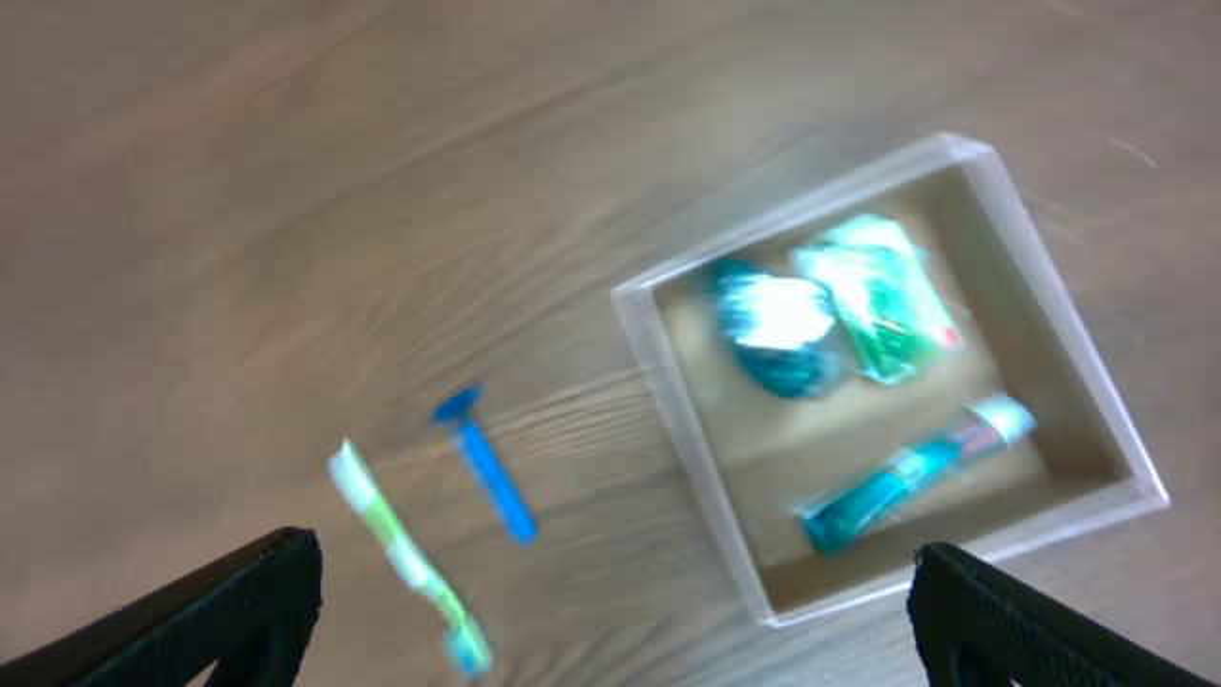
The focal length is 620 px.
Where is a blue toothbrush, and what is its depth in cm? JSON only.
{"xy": [451, 413], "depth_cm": 45.1}
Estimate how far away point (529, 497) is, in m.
0.436
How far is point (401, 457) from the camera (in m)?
0.457
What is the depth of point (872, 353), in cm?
37.3
